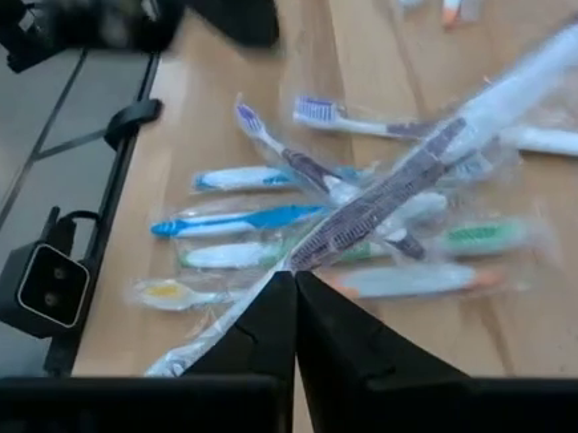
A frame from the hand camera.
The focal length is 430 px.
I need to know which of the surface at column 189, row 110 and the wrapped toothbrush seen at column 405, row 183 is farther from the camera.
The surface at column 189, row 110, I'd say.

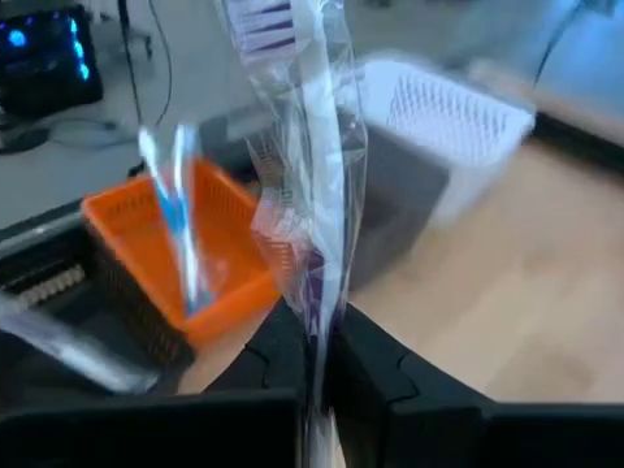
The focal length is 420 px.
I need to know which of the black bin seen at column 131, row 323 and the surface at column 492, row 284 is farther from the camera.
The surface at column 492, row 284, I'd say.

